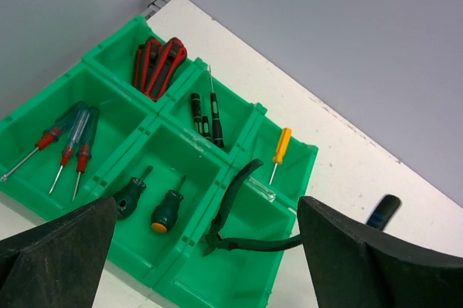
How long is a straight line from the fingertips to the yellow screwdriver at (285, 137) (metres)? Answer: 0.397 m
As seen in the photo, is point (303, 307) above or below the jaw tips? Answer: below
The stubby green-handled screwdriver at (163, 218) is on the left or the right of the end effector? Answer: left
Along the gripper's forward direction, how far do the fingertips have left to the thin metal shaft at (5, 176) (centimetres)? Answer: 11.1 cm
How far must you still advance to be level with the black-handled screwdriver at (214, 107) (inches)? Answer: 12.4 in
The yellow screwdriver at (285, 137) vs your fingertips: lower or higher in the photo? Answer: higher
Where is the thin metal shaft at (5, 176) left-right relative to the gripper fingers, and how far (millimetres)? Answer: 218 mm to the left
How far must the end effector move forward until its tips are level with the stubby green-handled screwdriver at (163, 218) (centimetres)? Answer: 11.5 cm
